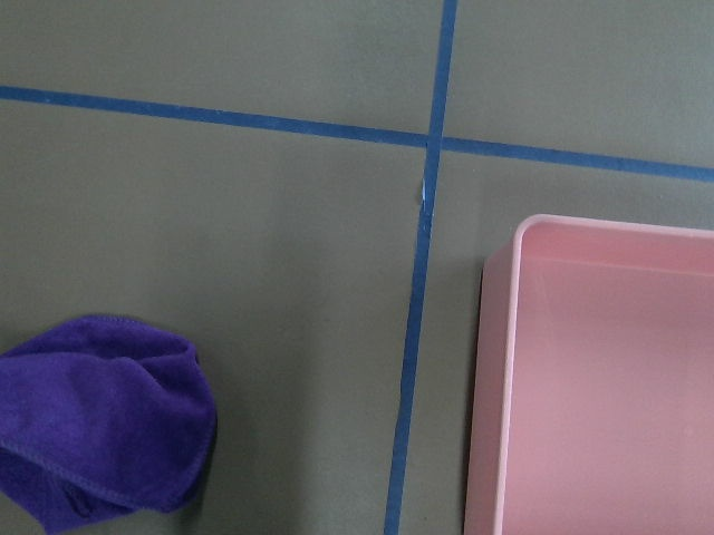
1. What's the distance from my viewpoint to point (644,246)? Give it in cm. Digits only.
30.9
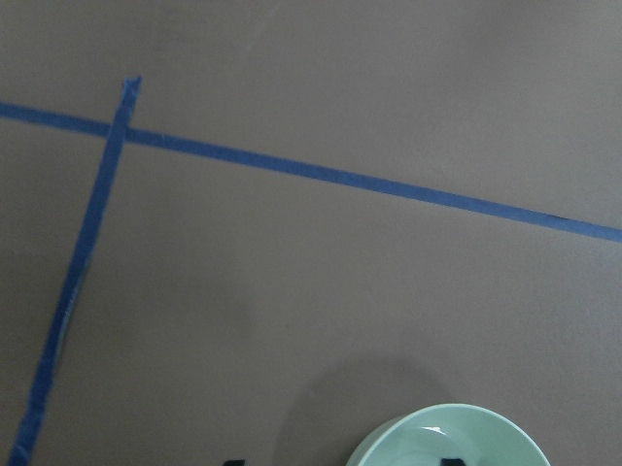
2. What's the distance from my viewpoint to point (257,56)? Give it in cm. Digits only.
29.2
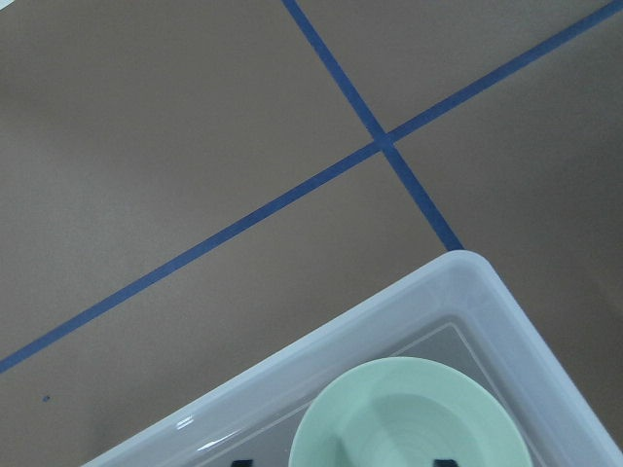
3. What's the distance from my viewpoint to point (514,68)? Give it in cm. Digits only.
33.0
